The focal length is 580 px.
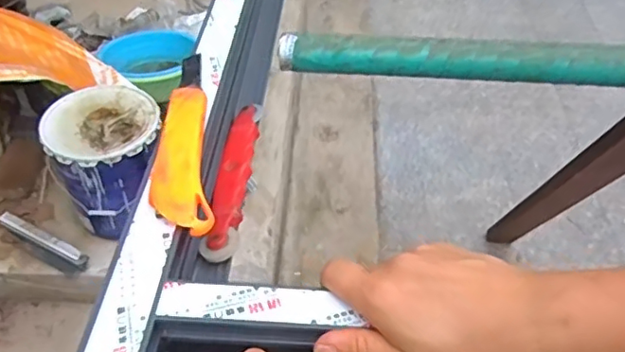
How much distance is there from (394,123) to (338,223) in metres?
0.558

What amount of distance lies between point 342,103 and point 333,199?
1.597ft

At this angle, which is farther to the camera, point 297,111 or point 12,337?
point 297,111

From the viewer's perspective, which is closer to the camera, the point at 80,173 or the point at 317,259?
the point at 80,173

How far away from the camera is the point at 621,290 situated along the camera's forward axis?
10.96 inches

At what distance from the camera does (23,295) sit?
157.8 centimetres

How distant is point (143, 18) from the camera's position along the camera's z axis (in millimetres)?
2271

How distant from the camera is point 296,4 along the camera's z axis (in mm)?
2475

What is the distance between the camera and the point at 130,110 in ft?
4.985

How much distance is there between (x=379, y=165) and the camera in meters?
2.026

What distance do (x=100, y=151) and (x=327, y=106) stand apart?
102.9 cm

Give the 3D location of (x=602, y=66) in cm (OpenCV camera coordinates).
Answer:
(34.2, -12.9, 68.4)

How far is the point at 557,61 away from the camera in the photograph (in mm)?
686

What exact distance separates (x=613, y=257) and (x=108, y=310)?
67.46 inches

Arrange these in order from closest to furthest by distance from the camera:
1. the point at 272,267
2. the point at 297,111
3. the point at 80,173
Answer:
1. the point at 80,173
2. the point at 272,267
3. the point at 297,111

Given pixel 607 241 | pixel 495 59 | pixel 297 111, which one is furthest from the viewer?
pixel 297 111

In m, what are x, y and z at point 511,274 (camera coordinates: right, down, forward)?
(0.108, 0.053, 0.314)

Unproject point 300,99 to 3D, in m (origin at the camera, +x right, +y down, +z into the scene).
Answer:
(-0.046, -0.294, 2.242)

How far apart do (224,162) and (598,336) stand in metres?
0.329

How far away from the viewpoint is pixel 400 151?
2.083m

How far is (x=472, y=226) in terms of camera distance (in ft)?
6.078

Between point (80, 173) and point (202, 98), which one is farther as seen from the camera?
point (80, 173)

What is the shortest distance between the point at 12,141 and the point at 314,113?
3.413ft
